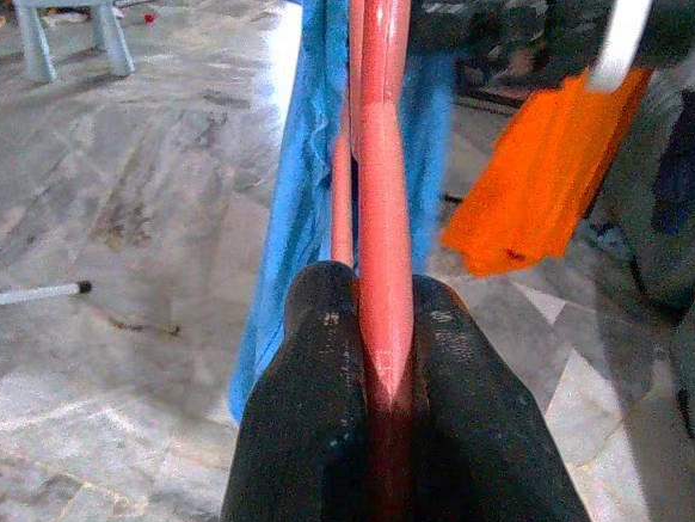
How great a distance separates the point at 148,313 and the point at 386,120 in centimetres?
98.7

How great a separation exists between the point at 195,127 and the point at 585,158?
1117 mm

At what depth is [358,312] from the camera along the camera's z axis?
0.247 feet

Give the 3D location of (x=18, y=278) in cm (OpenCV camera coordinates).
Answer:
(-67.9, 3.7, 99.1)

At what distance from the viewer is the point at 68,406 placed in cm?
82.3

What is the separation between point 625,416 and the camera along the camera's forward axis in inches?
38.33

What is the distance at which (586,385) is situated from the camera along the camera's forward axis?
1.014 m

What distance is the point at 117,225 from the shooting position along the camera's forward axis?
1149 millimetres

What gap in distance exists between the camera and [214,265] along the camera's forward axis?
1.103 metres

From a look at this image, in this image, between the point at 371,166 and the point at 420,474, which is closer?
the point at 420,474

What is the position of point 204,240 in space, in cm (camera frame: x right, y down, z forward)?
(-34.0, -4.9, 115.7)

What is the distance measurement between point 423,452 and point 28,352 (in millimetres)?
1025

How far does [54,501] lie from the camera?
718 mm

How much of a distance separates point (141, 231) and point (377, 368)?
3.904 ft

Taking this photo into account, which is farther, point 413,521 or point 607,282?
point 607,282

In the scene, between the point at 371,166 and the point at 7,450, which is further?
the point at 7,450

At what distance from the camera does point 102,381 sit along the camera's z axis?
0.863 m

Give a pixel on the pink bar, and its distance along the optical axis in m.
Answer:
(382,196), 0.082 m
